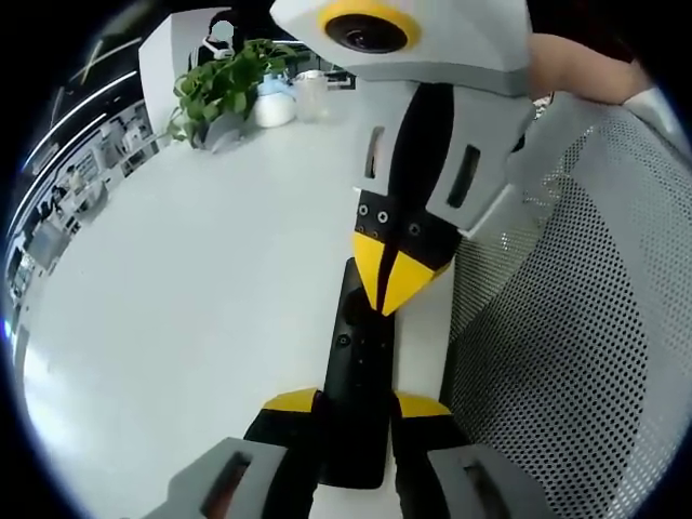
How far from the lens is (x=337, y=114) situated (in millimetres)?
513

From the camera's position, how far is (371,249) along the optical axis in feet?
0.427

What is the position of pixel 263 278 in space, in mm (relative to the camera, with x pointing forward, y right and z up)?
(183, -79, -5)

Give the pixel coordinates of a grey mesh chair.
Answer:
(584, 324)

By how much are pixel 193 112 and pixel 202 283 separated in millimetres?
550

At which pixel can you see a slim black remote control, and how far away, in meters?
(362, 346), 0.145 meters

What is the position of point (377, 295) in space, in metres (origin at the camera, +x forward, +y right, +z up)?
(0.148, 0.014, -0.015)

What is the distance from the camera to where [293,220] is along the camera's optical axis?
0.740 ft

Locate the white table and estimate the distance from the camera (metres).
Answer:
(195,303), 0.166 metres

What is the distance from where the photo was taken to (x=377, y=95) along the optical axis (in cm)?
8.8

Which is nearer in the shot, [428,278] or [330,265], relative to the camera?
[428,278]

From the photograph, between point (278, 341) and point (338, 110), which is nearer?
point (278, 341)

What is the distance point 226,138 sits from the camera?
44.7 cm

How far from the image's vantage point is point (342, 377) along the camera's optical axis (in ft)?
0.430

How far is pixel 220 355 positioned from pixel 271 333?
1.83 inches

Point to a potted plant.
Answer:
(222, 92)

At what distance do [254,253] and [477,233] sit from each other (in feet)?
0.605

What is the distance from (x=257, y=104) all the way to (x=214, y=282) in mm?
574

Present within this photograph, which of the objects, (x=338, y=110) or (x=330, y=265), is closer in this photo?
(x=330, y=265)

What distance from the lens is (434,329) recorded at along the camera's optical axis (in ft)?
0.503

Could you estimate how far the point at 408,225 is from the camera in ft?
0.358
